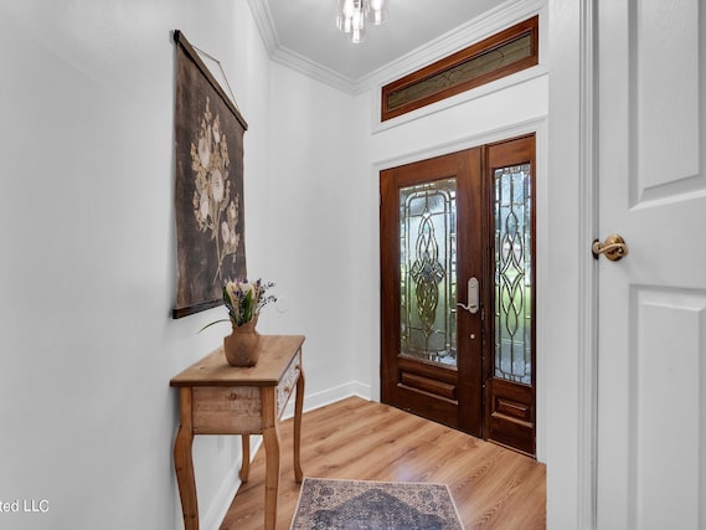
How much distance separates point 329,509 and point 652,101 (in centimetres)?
189

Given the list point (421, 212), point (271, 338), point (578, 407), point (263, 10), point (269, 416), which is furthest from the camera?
point (421, 212)

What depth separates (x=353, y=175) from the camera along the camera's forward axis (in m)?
3.16

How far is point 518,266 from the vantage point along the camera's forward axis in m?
2.27

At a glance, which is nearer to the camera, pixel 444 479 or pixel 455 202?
pixel 444 479

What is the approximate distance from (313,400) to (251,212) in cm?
159

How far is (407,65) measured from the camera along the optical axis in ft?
9.19

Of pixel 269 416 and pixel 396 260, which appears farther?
pixel 396 260

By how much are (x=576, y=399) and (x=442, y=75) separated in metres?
2.44

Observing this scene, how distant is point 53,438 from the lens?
2.21 feet

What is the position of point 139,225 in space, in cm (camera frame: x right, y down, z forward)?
(-63, -12, 101)

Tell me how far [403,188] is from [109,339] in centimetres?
240

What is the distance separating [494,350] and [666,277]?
1717mm

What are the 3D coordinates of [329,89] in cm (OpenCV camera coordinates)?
(-21, -148, 300)

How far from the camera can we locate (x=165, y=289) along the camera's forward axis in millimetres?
1166

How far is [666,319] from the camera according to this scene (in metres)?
0.78

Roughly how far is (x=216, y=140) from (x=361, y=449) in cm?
195

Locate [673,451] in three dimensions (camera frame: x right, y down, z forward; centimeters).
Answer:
(65, 38, 76)

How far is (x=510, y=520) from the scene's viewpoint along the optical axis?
5.37ft

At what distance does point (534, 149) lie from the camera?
2.18 m

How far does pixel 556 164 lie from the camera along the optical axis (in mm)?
982

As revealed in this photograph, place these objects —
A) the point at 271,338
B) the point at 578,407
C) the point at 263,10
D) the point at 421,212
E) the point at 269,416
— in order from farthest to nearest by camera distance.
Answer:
the point at 421,212 → the point at 263,10 → the point at 271,338 → the point at 269,416 → the point at 578,407

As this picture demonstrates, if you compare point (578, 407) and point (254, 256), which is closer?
point (578, 407)
